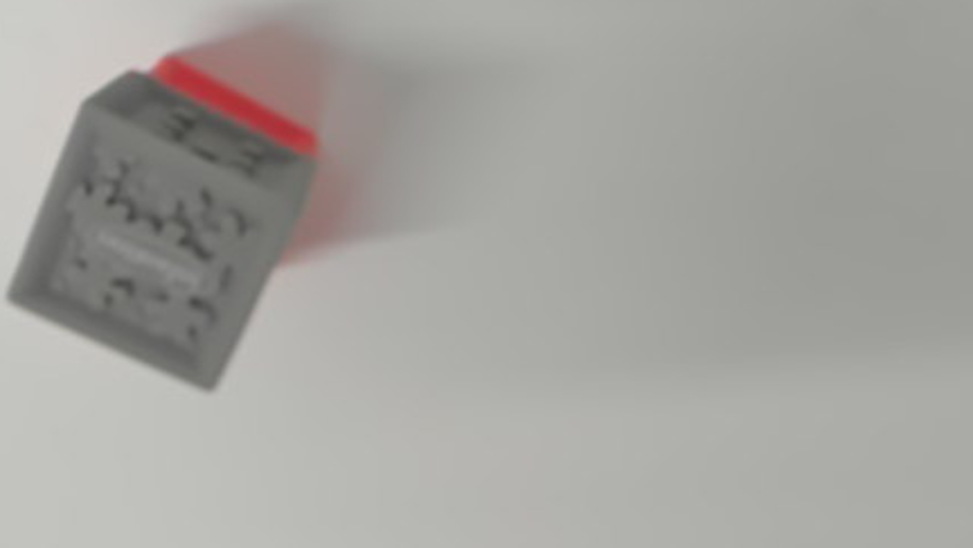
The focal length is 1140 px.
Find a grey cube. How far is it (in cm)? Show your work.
Location: (170, 215)
Edge pixels: (54, 177), (269, 276)
Apparent size = √((269 − 54)² + (276 − 177)²) = 237 px
True size ≈ 5.5 cm
Distance from the camera = focal length × true size ÷ apparent size = 1140 × 5.5 ÷ 237 = 26.5 cm
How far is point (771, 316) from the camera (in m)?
0.391
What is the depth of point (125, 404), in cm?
40.4
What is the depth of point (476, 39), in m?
0.359
